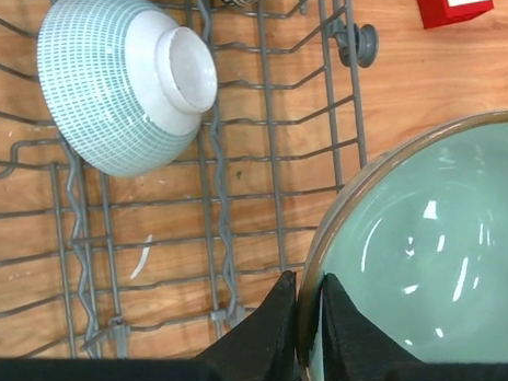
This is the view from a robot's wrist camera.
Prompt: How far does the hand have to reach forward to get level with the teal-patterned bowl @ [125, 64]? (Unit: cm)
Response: The teal-patterned bowl @ [125, 64] is 13.9 centimeters ahead.

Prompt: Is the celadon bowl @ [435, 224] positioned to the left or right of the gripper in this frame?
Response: I'm going with right.

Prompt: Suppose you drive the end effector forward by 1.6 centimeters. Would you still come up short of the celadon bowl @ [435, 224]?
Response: yes

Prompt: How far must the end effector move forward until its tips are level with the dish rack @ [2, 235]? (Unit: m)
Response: 0.103 meters.

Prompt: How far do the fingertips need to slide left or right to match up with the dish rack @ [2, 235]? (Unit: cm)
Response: For the dish rack @ [2, 235]: 19.9 centimeters to the left.

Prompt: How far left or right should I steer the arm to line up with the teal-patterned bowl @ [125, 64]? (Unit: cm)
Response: Around 9.8 centimeters to the left.

